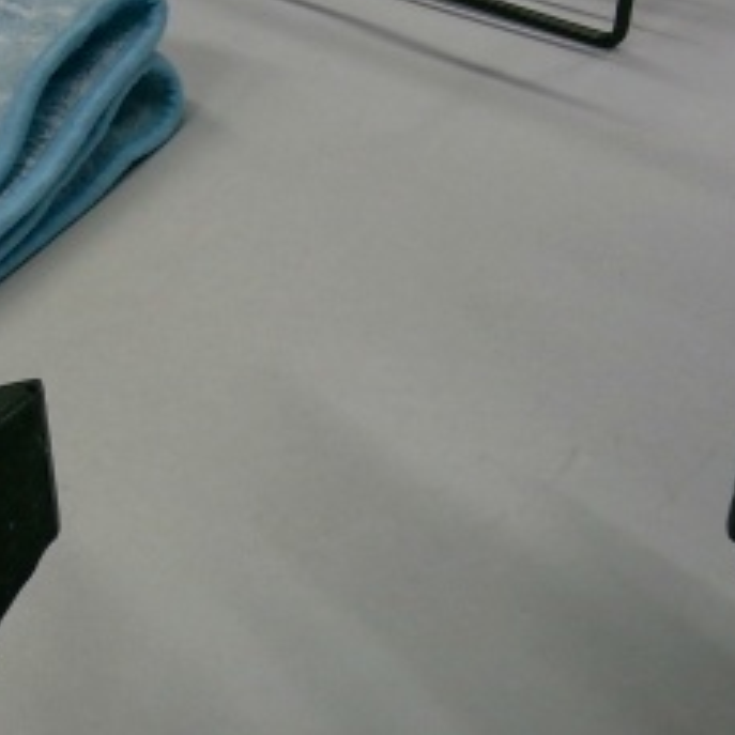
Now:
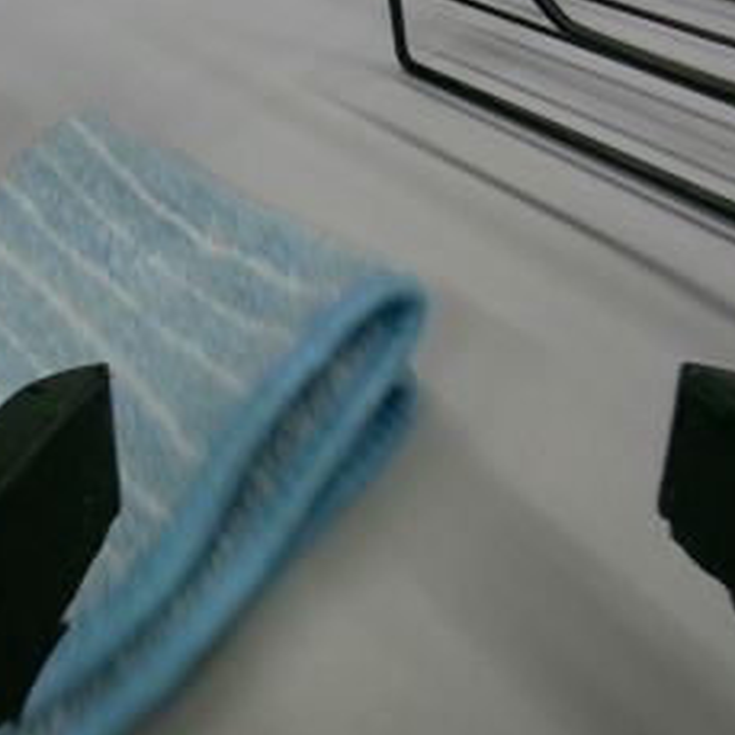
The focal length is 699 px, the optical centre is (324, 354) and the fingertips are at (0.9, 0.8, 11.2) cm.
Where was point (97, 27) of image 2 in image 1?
out of view
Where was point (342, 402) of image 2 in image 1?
[110, 67]
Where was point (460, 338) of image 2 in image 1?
[216, 76]
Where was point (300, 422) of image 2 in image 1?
[80, 82]
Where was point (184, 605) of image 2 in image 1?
[1, 196]
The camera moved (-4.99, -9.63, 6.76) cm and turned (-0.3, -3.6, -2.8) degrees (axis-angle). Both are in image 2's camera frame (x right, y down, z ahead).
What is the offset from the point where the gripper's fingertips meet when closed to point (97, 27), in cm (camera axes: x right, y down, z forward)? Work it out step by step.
Same point in image 1: out of view, so can't triangulate
Estimated depth ≈ 29.6 cm
Right of the camera ≈ -9.7 cm
Down from the camera ≈ -14.0 cm
From the fingertips = (right, down, depth) - fingertips = (-9.7, -14.0, 29.6) - (0.9, 0.8, 11.2) = (-10.6, -14.8, 18.4) cm
Between the fingers? no
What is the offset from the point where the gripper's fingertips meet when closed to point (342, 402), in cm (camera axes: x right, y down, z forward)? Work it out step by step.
Same point in image 1: (110, 67)
Lens distortion: small
Corrected for the turn = (110, 67) rotated by (0.3, 3.6, 2.8) degrees = (171, 59)
Shift in y = 59 - 402 = -343 px
Pixels from centre = 59 - 354 = -295 px
Depth = (focal length · move down - pixels from centre · move ahead) / shift = (699 · (-9.63) - (-295) · 6.76) / (-343) = (-6731.37 - (-1994.2)) / (-343) = -4737.17 / (-343) = 13.8 cm
Right of the camera = (x - centre x) · depth / focal length = (342 - 324) · 13.8 / 699 = 0.4 cm
Down from the camera = (y - centre y) · depth / focal length = (402 - 354) · 13.8 / 699 = 0.9 cm
From the fingertips = (right, down, depth) - fingertips = (0.4, 0.9, 13.8) - (0.9, 0.8, 11.2) = (-0.5, 0.1, 2.6) cm
Between the fingers? no
